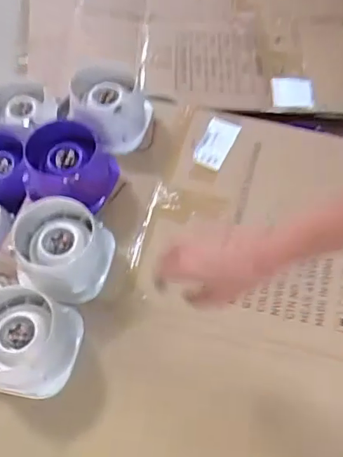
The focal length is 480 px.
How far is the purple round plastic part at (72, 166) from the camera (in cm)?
80.0
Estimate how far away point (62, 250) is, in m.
0.675
